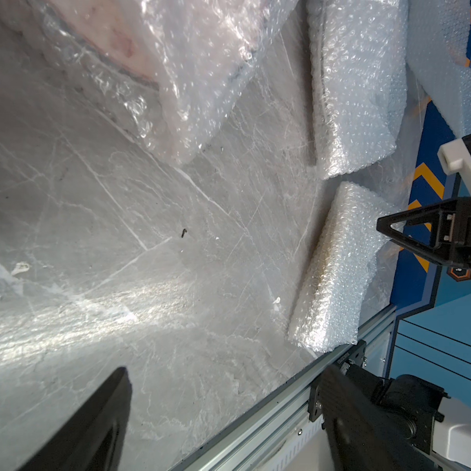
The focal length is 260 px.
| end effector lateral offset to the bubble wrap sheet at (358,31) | 115 mm right. |
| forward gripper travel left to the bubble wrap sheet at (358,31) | 220 mm. |
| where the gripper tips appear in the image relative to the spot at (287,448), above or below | Above. |
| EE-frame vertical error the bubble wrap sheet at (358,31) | 130 mm up. |
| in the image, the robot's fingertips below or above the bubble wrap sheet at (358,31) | Below. |
